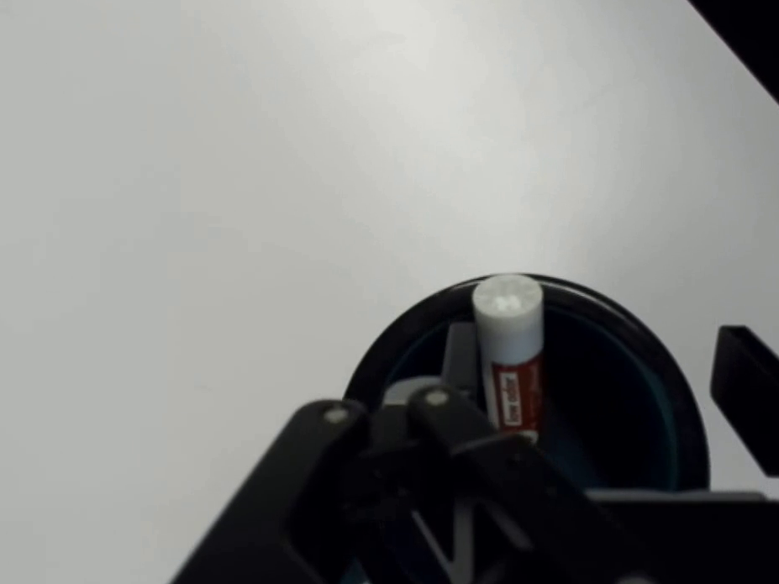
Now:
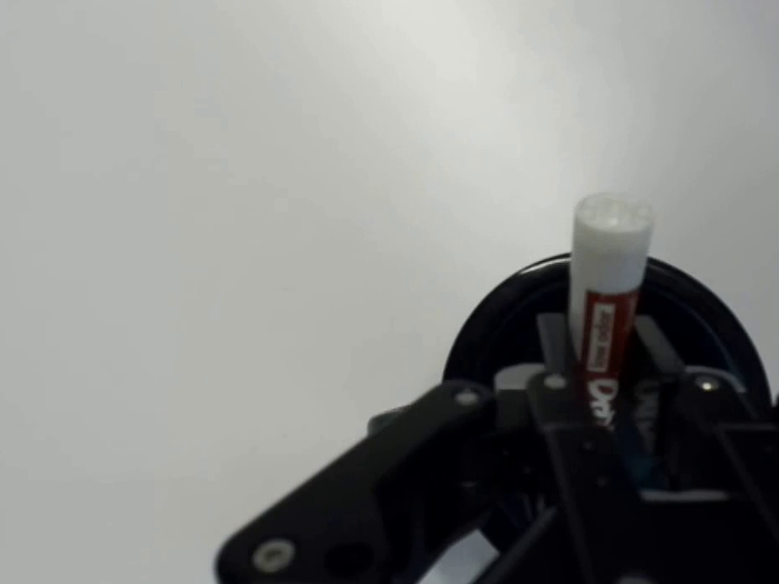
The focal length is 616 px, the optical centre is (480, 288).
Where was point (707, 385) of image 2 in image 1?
on the gripper
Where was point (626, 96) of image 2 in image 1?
[575, 180]
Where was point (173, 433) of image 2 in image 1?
[61, 549]
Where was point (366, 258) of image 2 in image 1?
[287, 353]
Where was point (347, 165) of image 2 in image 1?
[271, 249]
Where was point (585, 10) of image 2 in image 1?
[534, 87]
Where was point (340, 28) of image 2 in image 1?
[271, 100]
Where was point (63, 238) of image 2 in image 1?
out of view
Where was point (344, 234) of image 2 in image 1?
[265, 325]
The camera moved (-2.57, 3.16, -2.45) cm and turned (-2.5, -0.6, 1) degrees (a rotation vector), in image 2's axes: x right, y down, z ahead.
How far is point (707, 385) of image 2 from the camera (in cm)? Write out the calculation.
Match in image 1: it moves with the camera, so can't triangulate
Depth ≈ 12.7 cm
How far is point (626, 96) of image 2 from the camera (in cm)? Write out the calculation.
Match in image 1: (575, 180)
Lens distortion: small
With the camera's turn undone = (575, 180) rotated by (2.5, 0.6, -1) degrees = (580, 150)
Disparity in y = 150 - 96 = 54 px
Pixels from centre = 150 - 288 = -138 px
Depth = (focal length · move down - pixels from centre · move ahead) / disparity = (616 · 3.16 - (-138) · (-2.45)) / 54 = (1946.56 - 338.1) / 54 = 1608.46 / 54 = 29.8 cm
